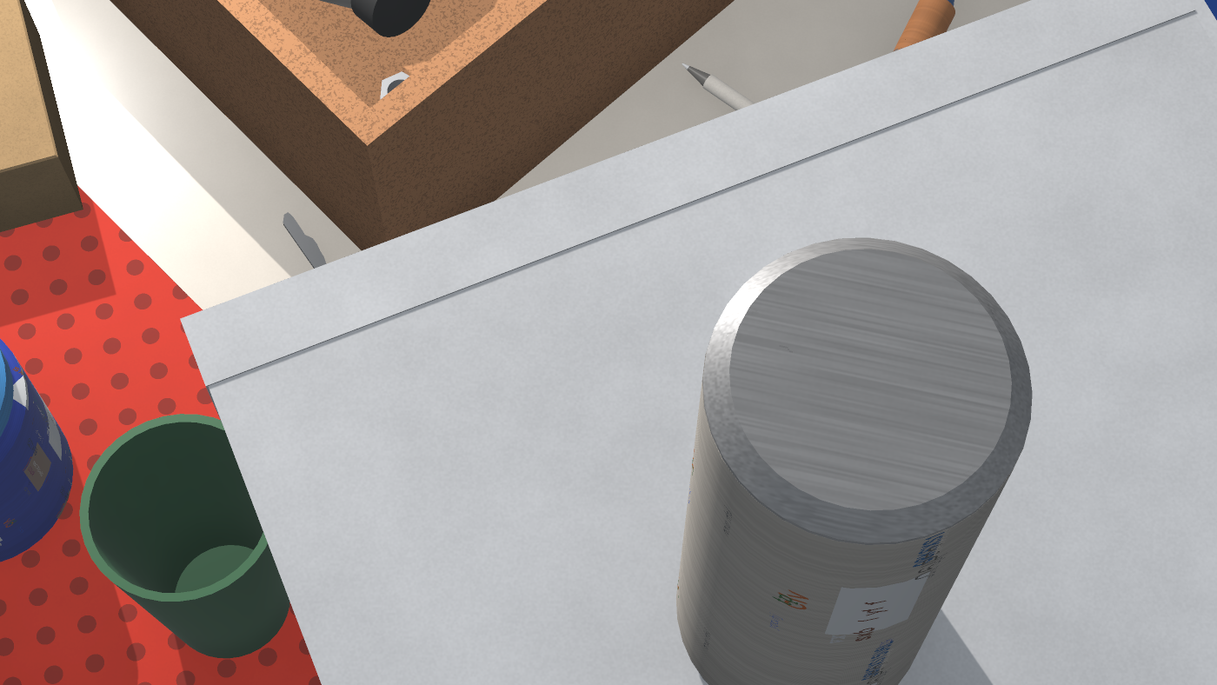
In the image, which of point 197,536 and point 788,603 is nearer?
point 788,603

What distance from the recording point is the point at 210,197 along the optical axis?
35.94 inches

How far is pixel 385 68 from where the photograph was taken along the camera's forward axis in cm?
93.4

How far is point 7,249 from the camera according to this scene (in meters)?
0.903

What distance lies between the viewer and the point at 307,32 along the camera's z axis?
94.1cm

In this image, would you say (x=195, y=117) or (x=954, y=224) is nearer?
(x=954, y=224)

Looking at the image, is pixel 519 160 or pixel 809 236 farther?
pixel 519 160

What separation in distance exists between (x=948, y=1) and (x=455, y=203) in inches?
9.13

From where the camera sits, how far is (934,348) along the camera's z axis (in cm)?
35.0

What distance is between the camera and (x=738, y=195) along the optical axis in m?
0.511

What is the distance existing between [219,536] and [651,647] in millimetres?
406

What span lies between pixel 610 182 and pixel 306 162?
38.4 cm

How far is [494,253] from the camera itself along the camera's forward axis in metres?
0.504

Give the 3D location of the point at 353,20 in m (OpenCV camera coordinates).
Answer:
(-0.110, -0.139, 0.943)

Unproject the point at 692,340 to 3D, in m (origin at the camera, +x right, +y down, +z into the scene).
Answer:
(0.019, 0.000, 0.496)

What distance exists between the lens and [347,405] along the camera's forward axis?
489mm

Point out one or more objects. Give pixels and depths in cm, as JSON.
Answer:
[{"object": "cup", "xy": [184, 535], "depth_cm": 82.8}]

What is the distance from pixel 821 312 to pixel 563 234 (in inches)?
6.34
